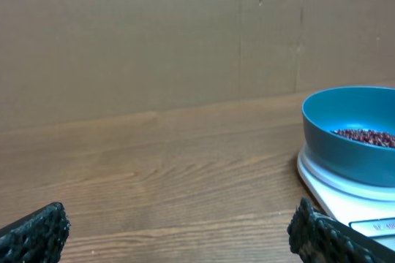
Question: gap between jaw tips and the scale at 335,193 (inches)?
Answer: Something like 10.6 inches.

